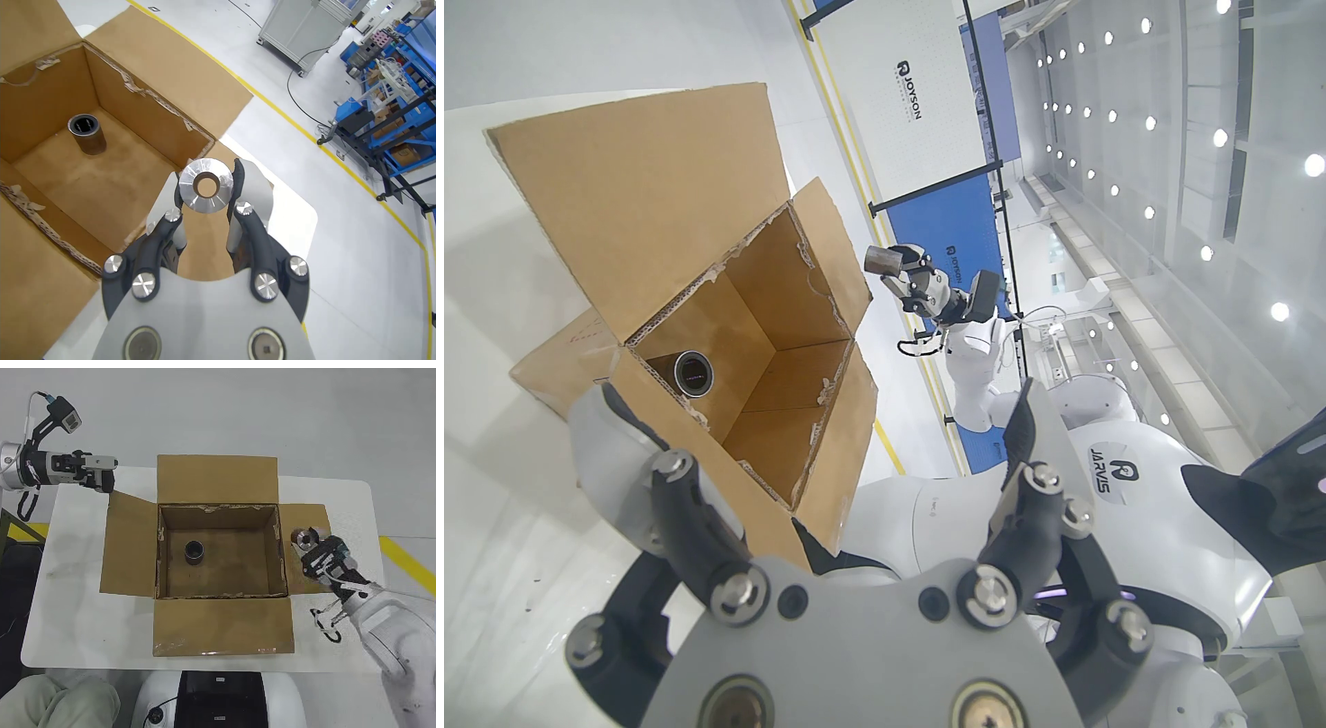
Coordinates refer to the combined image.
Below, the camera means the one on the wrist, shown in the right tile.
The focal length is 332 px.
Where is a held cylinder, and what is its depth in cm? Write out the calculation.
Location: (883, 258)
Opposite edges: (863, 258), (901, 265)
Apparent size = √((901 − 863)² + (265 − 258)²) = 39 px
Physical size ≈ 5.7 cm
Distance = focal length × physical size / apparent size = 332 × 5.7 / 39 = 48.5 cm
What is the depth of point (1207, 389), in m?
4.483
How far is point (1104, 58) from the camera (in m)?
4.582
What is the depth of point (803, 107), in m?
2.158
